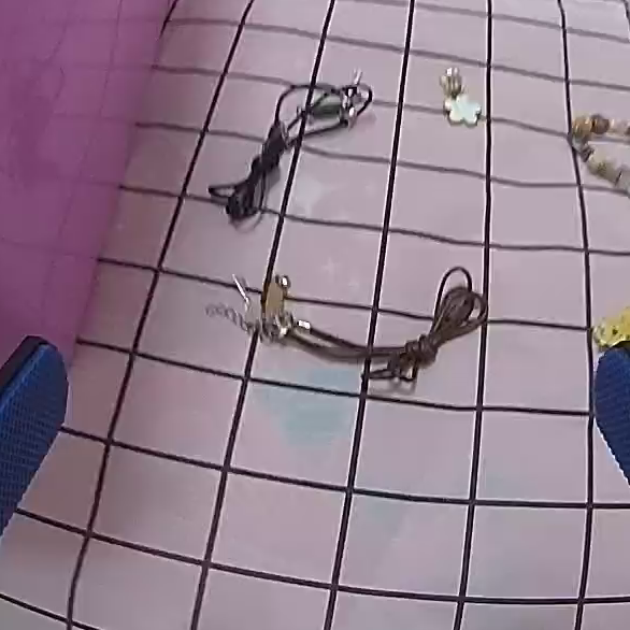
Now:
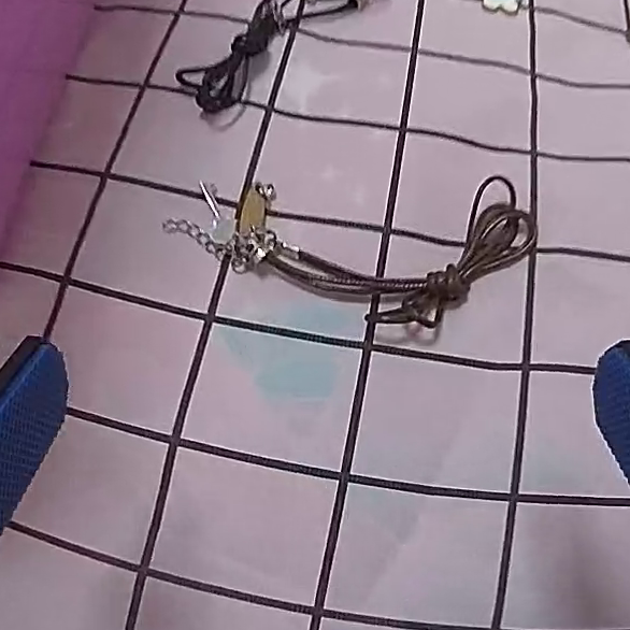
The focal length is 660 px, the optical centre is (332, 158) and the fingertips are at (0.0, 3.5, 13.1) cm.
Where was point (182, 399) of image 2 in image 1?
[229, 439]
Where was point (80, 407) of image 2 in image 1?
[148, 447]
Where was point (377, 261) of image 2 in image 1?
[368, 333]
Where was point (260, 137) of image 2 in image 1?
[276, 237]
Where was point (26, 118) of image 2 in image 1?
[89, 221]
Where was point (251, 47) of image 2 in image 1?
[266, 165]
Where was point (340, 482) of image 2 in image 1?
[346, 494]
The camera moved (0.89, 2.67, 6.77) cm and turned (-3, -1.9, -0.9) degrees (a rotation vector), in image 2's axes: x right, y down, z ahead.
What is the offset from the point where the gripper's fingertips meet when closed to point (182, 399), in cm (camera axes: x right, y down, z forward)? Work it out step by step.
Same point in image 1: (229, 439)
Lens distortion: noticeable, but triangulation still works here
Corrected for the turn = (229, 439) rotated by (3, 1.9, 0.9) degrees = (249, 396)
Disparity in x = 249 - 182 = 67 px
Pixels from centre = 249 - 332 = -83 px
Depth = (focal length * move right - pixels from centre * move ahead) / disparity = (660 * 0.89 - (-83) * 6.77) / 67 = (587.4 - (-561.91)) / 67 = 1149.31 / 67 = 17.2 cm
Right of the camera: about -4.2 cm
Down from the camera: about 6.7 cm
From the fingertips = (right, down, depth) - fingertips = (-4.2, 6.7, 17.2) - (0.0, 3.5, 13.1) = (-4.2, 3.2, 4.1) cm
Would the fingertips close on that exact spot? no
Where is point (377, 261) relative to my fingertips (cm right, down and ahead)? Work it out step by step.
Same point in image 1: (368, 333)
Lens distortion: too large to triangulate
Estimated depth: about 19.8 cm
Right of the camera = (x - centre x) * depth / focal length = (377 - 332) * 19.8 / 660 = 1.4 cm
Down from the camera = (y - centre y) * depth / focal length = (261 - 158) * 19.8 / 660 = 3.1 cm
From the fingertips = (right, down, depth) - fingertips = (1.4, 3.1, 19.8) - (0.0, 3.5, 13.1) = (1.4, -0.4, 6.7) cm
Would the fingertips close on that exact spot? no
